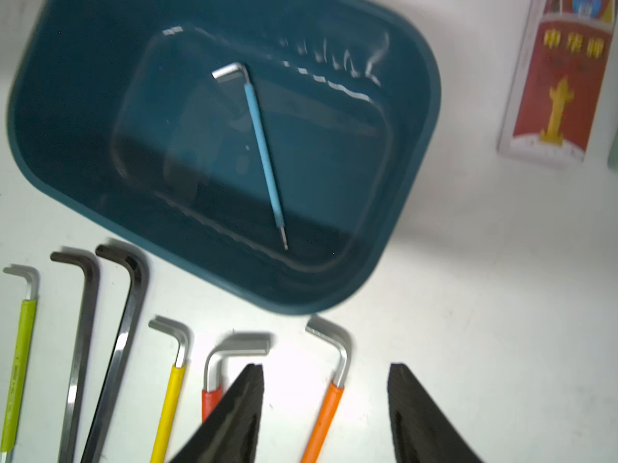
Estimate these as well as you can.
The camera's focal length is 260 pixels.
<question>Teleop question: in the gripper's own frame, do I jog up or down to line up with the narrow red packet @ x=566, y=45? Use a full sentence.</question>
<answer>For pointing at the narrow red packet @ x=566, y=45, the required vertical shift in the gripper's frame is up.</answer>
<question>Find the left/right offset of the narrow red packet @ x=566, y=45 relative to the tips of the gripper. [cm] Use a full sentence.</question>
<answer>Measured sideways from the fingers, the position of the narrow red packet @ x=566, y=45 is 17.5 cm right.</answer>
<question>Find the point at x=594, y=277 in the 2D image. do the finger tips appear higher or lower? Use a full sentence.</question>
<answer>In the 2D image, the finger tips appear lower than the point at x=594, y=277.</answer>
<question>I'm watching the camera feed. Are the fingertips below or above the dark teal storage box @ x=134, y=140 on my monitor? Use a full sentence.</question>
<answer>The fingertips appear below the dark teal storage box @ x=134, y=140 in the frame.</answer>
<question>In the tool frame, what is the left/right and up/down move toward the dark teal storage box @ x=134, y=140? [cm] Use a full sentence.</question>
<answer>Aligning the claw with the dark teal storage box @ x=134, y=140 in the tool frame takes 15.7 cm left and 5.4 cm up.</answer>
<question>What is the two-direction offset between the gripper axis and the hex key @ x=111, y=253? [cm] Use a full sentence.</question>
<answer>In gripper coordinates, pointing the fingers straight at the hex key @ x=111, y=253 calls for a shift of 17.2 cm left and 2.3 cm down.</answer>
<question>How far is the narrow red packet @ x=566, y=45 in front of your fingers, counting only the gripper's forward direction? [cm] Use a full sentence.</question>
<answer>To be level with the narrow red packet @ x=566, y=45, the gripper must still advance 15.8 cm.</answer>
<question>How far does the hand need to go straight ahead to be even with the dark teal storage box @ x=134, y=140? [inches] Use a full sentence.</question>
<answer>Counting only the direction the gripper points, the dark teal storage box @ x=134, y=140 is ahead of the jaw tips by 6.4 in.</answer>
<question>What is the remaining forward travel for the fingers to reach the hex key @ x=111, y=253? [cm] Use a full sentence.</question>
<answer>The fingertips would come level with the hex key @ x=111, y=253 after a forward move of 11.9 cm.</answer>
